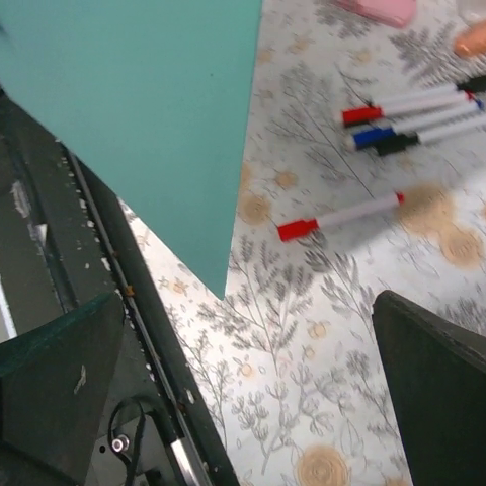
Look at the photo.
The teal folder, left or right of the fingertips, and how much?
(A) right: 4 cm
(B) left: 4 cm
B
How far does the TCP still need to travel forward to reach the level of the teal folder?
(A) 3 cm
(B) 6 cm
B
